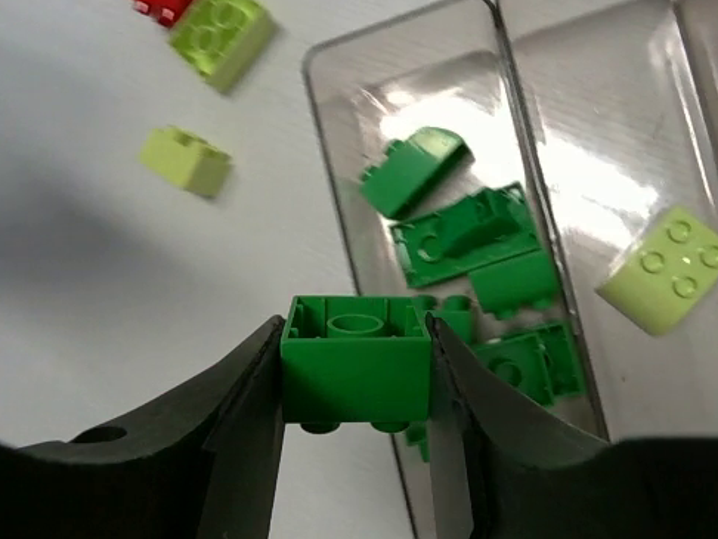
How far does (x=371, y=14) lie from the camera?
287 millimetres

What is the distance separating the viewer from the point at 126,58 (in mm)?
328

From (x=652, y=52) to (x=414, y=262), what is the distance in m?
0.142

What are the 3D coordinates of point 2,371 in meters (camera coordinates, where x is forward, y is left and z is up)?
(0.360, 0.218, -0.062)

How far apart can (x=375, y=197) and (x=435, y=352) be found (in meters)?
0.143

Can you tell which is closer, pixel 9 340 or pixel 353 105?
pixel 353 105

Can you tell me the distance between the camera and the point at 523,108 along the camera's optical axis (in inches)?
8.37

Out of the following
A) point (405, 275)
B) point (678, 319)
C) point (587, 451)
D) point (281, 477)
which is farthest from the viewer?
point (281, 477)

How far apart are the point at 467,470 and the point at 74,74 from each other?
1.146ft

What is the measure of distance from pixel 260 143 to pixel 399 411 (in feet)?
0.706

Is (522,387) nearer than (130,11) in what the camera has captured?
Yes

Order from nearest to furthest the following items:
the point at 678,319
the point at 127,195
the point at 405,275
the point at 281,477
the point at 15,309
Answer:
the point at 678,319
the point at 405,275
the point at 281,477
the point at 127,195
the point at 15,309

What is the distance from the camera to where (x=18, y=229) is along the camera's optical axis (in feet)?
1.159

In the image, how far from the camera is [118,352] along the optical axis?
13.19 inches

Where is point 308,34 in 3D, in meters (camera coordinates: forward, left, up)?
(0.297, 0.026, 0.121)

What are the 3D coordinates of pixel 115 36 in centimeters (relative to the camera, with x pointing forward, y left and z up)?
(33.0, 13.7, 13.2)

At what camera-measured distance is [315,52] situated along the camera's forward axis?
23.1cm

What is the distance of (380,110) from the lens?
0.286 metres

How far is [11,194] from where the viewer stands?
1.162 feet

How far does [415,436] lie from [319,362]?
12.6cm

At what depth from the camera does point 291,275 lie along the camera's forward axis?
11.93 inches

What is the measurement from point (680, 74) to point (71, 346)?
35.0 cm

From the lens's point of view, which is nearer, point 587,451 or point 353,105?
point 587,451
